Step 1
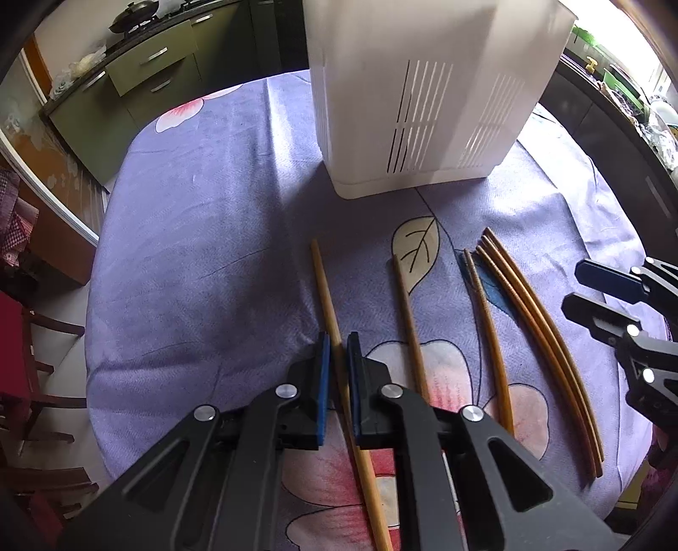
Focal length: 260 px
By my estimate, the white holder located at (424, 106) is 10.0 cm from the camera.
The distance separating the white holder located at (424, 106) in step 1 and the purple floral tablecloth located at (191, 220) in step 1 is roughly 16.1 cm.
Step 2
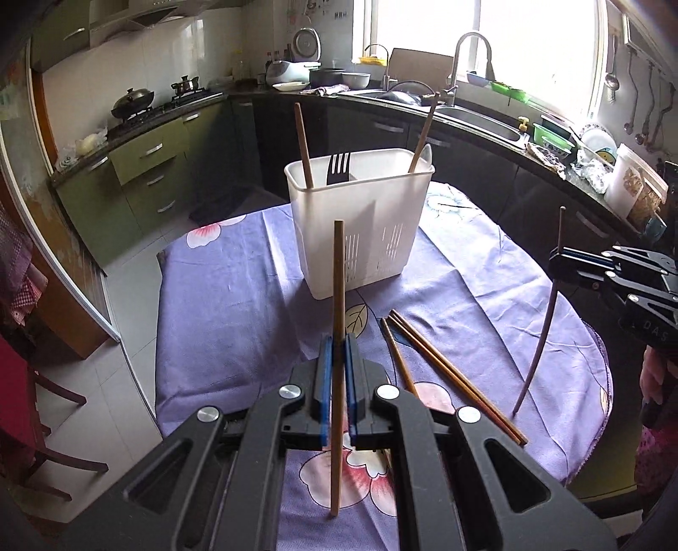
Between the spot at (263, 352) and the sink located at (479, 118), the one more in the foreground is the spot at (263, 352).
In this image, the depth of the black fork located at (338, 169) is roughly 26.1 cm.
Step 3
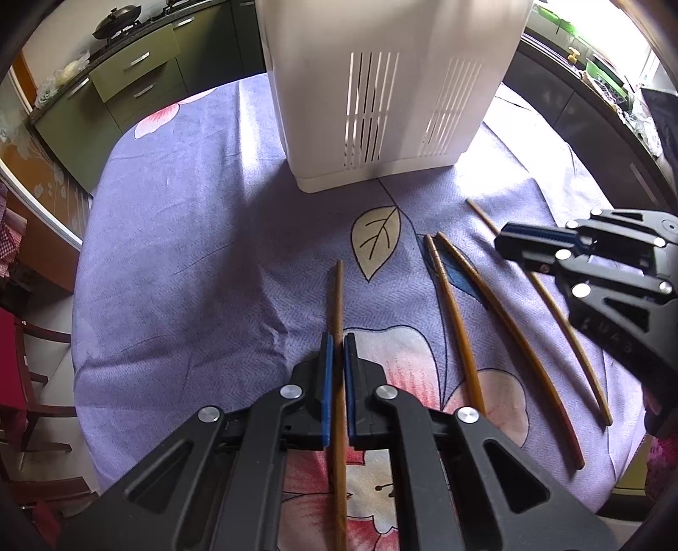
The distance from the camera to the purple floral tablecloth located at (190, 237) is 15.3 cm.
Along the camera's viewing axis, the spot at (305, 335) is 13.2 cm out.
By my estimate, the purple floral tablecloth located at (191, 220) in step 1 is 16.0 cm from the camera.
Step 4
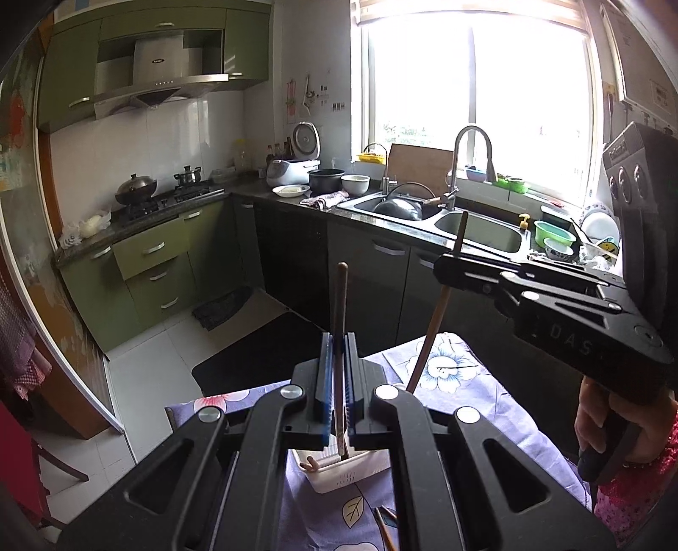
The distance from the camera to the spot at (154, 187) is 134.8 cm.
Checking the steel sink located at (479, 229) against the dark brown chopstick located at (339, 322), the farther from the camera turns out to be the steel sink.
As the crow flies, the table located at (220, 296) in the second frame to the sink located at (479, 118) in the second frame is 123.6 cm.
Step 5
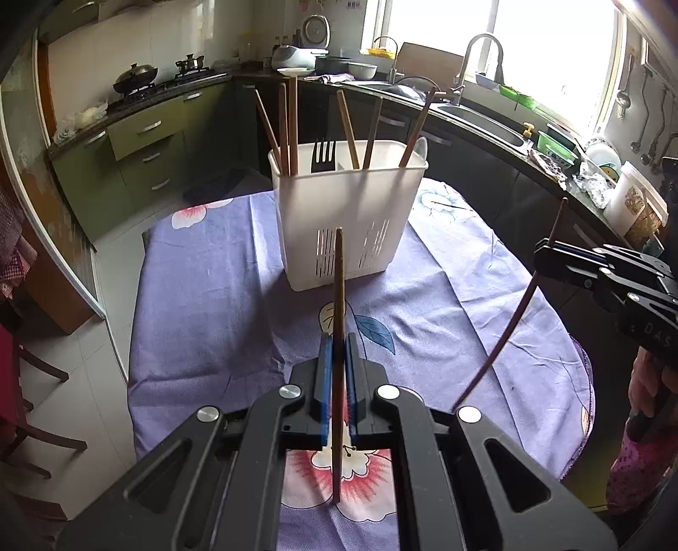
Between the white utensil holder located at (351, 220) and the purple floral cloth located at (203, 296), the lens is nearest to the white utensil holder.
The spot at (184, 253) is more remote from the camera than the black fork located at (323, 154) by 9.5 cm.
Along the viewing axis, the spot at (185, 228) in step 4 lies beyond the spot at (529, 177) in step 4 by 42.1 cm.
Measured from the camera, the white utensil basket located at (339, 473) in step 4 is 22.4 cm away.
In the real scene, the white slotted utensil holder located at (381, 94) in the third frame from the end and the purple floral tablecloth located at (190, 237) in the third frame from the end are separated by 14.4 cm, point to point.
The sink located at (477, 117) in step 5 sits 89.0 cm from the camera.
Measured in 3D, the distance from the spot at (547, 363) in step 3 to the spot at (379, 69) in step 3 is 19.7 cm.
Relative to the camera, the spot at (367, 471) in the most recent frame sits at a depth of 19.0 cm.
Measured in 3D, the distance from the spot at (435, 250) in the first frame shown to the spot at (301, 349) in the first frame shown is 9.6 cm.
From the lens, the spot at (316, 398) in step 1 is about 7.7 cm away.
